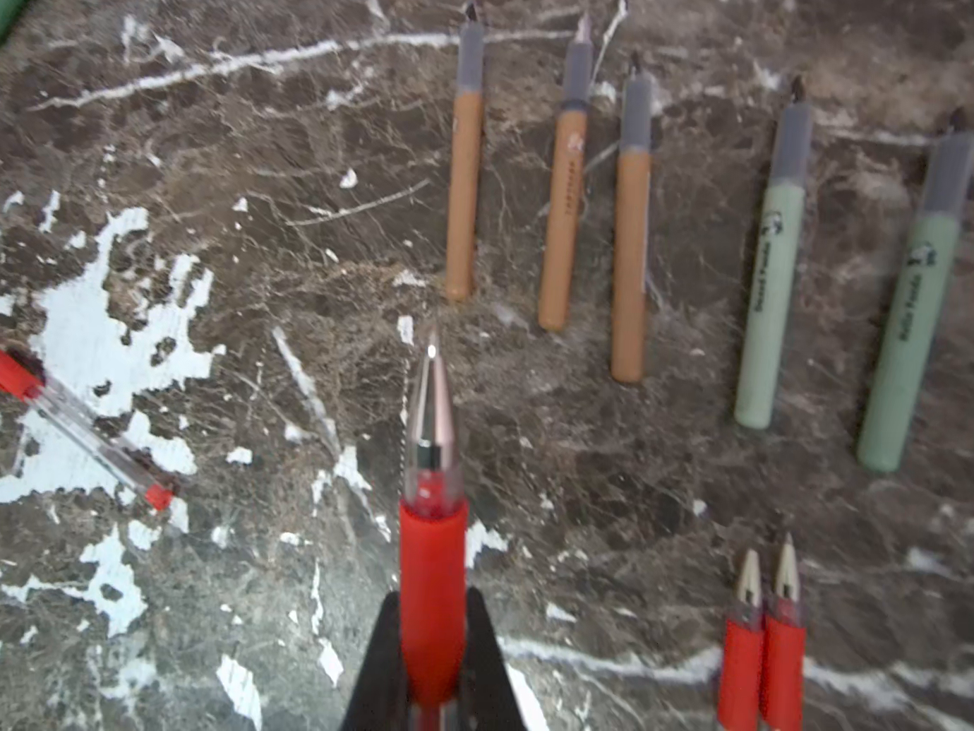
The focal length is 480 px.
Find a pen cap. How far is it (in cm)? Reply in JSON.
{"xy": [955, 152], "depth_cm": 16.3}
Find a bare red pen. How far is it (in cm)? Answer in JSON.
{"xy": [437, 579], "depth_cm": 6.9}
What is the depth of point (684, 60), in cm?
19.3
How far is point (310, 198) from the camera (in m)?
0.213
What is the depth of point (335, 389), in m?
0.197
